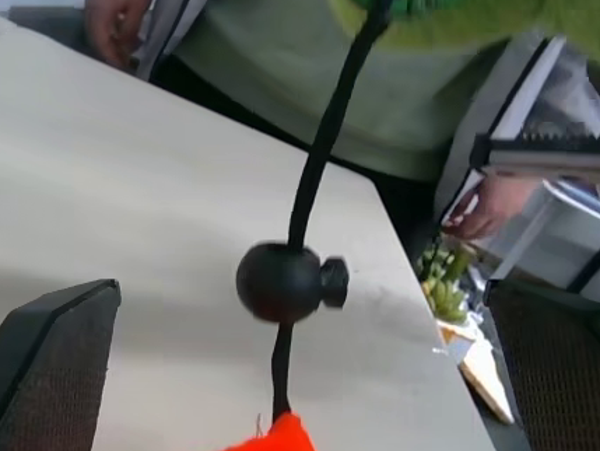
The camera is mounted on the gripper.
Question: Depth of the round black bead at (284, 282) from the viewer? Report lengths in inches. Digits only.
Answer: 5.5

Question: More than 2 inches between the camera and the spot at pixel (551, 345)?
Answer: yep

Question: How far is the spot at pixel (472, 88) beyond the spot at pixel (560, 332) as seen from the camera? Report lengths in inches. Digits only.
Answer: 21.7

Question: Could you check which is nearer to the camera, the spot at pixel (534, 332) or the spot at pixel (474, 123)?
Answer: spot at pixel (534, 332)

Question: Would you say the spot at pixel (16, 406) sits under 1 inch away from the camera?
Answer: nope

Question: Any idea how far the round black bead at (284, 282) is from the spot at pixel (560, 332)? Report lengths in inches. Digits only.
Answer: 2.8

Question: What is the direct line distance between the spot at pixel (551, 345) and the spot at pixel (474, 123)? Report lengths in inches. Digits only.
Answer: 22.6

